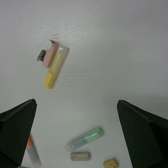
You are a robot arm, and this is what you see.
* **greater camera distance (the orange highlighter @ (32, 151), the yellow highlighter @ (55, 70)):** The orange highlighter.
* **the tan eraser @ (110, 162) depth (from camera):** 34.5 cm.
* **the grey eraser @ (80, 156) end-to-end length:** 5.7 cm.
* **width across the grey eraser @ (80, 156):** 2.4 cm.
